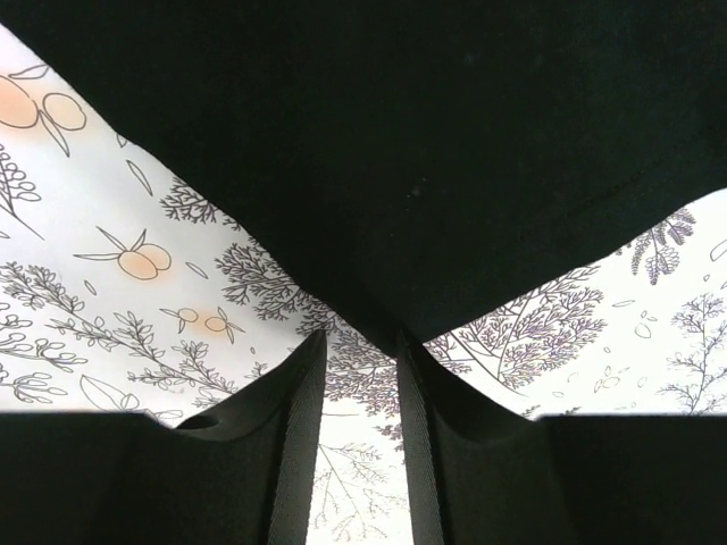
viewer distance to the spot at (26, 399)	6.4 inches
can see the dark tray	nope
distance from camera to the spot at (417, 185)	4.5 inches
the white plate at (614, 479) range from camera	not in this picture
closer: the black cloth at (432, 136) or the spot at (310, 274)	the black cloth at (432, 136)
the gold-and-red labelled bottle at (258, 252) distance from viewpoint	not visible
